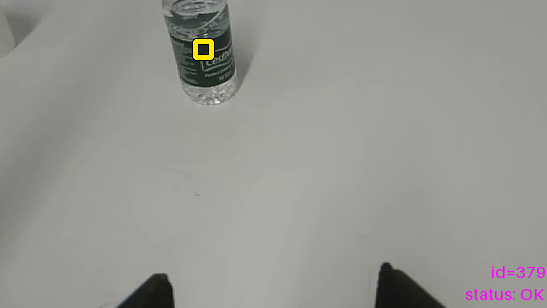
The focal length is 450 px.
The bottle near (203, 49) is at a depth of 42.8 centimeters.
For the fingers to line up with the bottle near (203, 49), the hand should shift 6.1 centimeters to the left.
